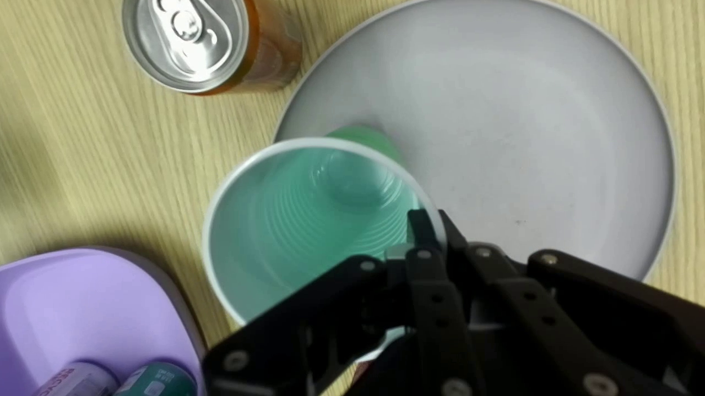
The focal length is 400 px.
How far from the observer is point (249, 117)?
0.28m

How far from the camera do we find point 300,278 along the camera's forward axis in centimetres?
20.2

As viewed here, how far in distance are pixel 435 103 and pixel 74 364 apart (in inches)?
13.54

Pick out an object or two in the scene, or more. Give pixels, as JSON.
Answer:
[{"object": "lilac metal can", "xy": [82, 380]}]

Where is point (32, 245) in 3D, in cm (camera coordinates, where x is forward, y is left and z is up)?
(31.4, 25.3, -4.0)

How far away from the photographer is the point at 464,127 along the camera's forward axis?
0.27 metres

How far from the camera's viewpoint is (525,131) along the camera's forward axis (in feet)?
0.86

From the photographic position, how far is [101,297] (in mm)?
319

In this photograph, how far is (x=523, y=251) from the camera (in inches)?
11.13

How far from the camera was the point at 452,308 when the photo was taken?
9.0cm

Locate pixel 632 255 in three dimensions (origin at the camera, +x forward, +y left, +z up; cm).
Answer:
(27.3, -18.7, -4.2)

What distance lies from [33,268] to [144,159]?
0.13m

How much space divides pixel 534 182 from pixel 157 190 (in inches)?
10.50

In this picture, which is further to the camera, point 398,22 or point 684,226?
point 684,226

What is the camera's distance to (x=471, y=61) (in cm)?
25.4

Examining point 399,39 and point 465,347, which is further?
point 399,39

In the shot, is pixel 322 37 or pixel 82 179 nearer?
pixel 322 37

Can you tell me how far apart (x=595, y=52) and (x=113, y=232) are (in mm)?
354
